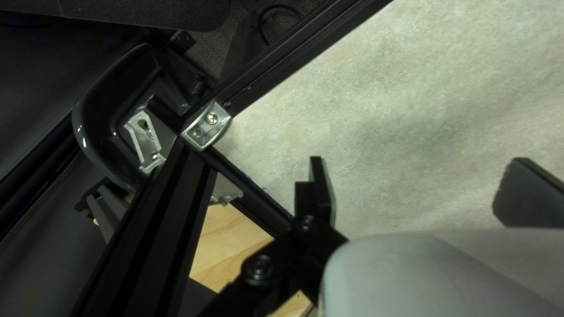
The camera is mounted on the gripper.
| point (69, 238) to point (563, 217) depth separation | 14.6 inches. |
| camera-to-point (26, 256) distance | 17.1 inches. |
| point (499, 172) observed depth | 10.5 inches. |
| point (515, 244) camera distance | 3.0 inches. |
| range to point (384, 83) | 8.5 inches. |
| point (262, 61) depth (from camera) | 8.2 inches. |
